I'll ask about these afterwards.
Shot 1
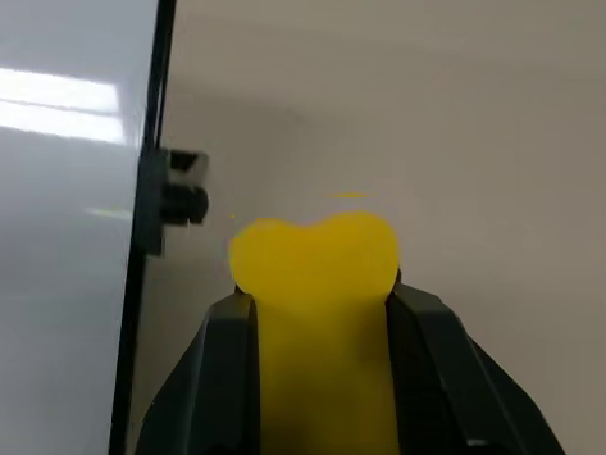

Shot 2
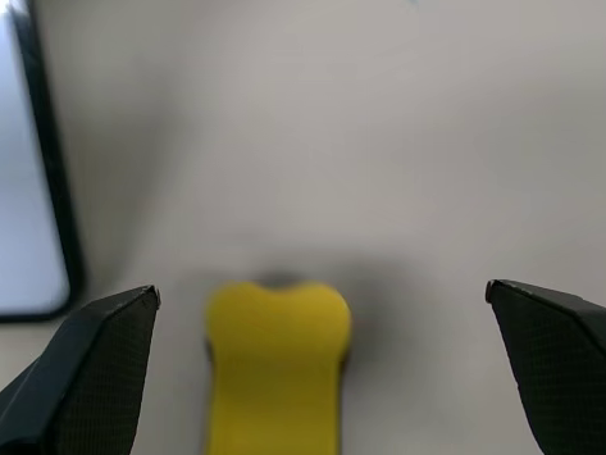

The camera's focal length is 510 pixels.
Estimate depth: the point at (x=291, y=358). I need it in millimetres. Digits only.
114
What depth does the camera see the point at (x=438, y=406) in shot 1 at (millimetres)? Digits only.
68
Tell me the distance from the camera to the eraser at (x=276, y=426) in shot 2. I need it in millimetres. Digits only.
110
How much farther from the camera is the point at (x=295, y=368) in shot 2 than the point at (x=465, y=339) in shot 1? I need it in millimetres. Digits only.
38
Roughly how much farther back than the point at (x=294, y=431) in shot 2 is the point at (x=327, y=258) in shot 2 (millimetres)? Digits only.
21
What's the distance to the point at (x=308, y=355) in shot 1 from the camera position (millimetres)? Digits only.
92
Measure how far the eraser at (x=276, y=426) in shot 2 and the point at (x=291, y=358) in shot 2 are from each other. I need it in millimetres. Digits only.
15
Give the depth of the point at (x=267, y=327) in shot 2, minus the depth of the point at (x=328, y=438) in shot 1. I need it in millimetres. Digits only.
28
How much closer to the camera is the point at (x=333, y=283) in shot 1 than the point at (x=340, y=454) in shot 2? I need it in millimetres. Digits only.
21
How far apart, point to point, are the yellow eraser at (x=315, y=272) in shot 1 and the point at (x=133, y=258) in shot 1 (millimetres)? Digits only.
62
